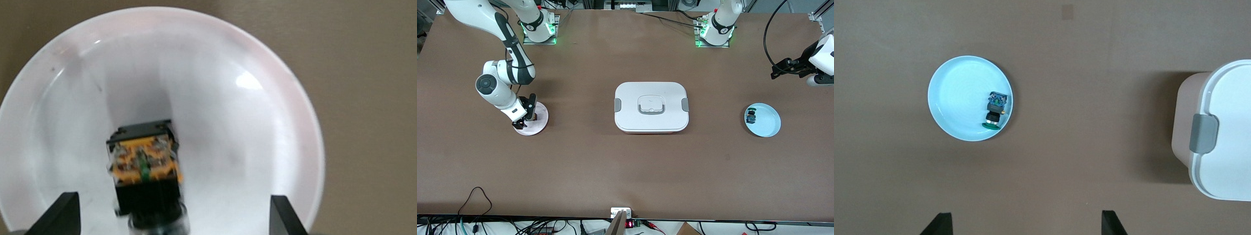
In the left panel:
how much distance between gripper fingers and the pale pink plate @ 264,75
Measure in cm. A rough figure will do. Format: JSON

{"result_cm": 8}

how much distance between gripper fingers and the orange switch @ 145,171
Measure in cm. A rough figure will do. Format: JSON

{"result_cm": 2}

